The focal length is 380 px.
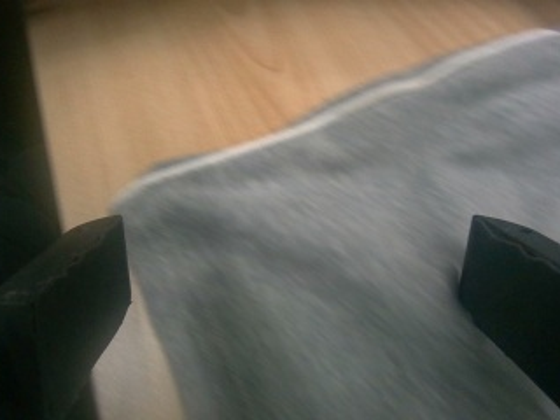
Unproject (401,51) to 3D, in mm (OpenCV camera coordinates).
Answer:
(50, -66, 160)

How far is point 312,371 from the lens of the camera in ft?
0.369

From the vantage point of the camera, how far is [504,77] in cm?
15.0

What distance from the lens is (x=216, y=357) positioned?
0.116 m

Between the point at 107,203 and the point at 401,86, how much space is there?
123mm

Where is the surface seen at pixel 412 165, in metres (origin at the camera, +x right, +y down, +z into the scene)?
(0.047, -0.016, 0.138)

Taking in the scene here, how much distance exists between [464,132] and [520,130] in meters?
0.019

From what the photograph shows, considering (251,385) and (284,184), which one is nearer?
(251,385)

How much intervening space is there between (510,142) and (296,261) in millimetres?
87

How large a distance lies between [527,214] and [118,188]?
0.144 metres

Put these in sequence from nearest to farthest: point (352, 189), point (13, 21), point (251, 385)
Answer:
1. point (251, 385)
2. point (352, 189)
3. point (13, 21)

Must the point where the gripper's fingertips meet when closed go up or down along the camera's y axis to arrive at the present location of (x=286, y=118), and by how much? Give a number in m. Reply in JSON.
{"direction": "up", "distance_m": 0.043}

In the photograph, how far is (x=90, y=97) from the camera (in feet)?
0.535

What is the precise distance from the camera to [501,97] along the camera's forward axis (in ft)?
0.482

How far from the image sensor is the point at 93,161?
0.488 ft

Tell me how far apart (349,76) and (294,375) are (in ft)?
0.377

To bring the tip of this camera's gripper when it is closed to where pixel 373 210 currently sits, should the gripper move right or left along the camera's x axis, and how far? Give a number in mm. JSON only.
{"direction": "right", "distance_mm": 29}

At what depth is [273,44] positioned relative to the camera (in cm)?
16.7

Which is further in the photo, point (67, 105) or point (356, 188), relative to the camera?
point (67, 105)

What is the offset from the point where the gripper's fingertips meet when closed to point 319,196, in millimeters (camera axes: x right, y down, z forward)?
(11, -11, 23)

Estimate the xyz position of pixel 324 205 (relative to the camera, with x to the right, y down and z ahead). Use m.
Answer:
(0.015, -0.002, 0.134)

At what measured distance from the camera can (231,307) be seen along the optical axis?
122 mm

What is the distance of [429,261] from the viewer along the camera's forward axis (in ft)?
0.404

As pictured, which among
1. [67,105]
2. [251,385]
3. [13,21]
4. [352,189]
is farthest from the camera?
[13,21]

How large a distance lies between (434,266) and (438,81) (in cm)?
7.6

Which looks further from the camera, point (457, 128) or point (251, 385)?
point (457, 128)

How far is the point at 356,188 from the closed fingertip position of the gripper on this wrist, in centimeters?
3.6
